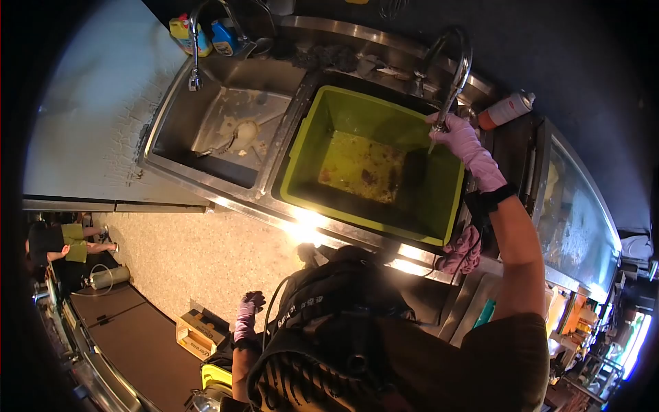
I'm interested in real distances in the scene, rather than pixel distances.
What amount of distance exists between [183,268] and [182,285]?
0.464 ft

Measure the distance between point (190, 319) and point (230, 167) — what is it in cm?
115.3

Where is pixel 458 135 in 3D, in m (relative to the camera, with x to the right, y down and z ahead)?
(0.209, -0.141, 0.333)

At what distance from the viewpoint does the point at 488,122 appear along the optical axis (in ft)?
1.592

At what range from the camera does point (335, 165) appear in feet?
2.488

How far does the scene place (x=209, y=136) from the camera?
2.398 feet

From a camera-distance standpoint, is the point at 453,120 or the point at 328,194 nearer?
the point at 453,120

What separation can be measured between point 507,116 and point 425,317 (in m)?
0.718

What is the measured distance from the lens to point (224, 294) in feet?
3.909

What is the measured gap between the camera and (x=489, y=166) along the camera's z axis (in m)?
0.292

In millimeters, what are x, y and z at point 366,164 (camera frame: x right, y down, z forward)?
(78, -171, 758)

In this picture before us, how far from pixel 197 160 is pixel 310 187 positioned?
53.1 centimetres

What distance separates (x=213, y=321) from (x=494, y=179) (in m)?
1.721

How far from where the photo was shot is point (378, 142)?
0.761 m

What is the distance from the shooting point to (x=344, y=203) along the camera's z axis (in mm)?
763

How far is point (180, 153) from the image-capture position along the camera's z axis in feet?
2.347

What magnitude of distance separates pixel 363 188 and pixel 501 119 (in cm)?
53.0

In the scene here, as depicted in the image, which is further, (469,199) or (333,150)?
(333,150)

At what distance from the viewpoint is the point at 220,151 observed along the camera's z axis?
74.0cm

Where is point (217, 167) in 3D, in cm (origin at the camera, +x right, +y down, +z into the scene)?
(-52.3, -18.2, 74.5)
